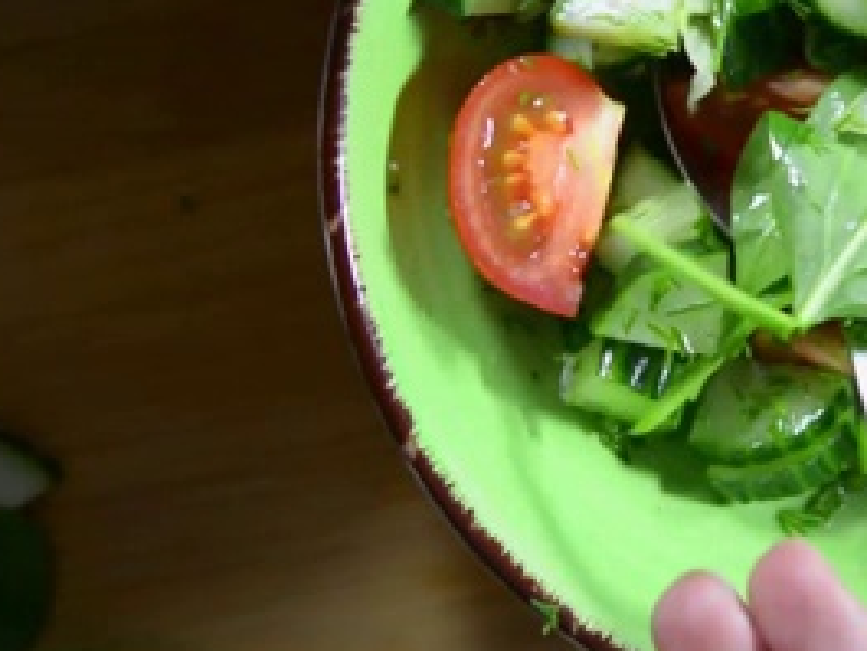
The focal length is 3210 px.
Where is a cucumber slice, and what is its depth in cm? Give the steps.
Location: (767, 410)
Edge pixels: (691, 426), (849, 394)
Apparent span = sqrt((849 - 691)^2 + (426 - 394)^2) = 161 px
Actual span: about 2.8 cm
Distance from the camera = focal length * actual span / apparent span = 3210 * 2.8 / 161 = 55.8 cm
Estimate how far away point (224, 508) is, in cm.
59.4
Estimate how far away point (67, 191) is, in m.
0.598
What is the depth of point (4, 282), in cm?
59.8
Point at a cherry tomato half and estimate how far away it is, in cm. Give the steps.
Location: (534, 178)
Edge pixels: (528, 302), (541, 53)
Apparent span = sqrt((541 - 528)^2 + (302 - 53)^2) = 249 px
Actual span: about 4.3 cm
Distance from the camera = focal length * actual span / apparent span = 3210 * 4.3 / 249 = 55.4 cm
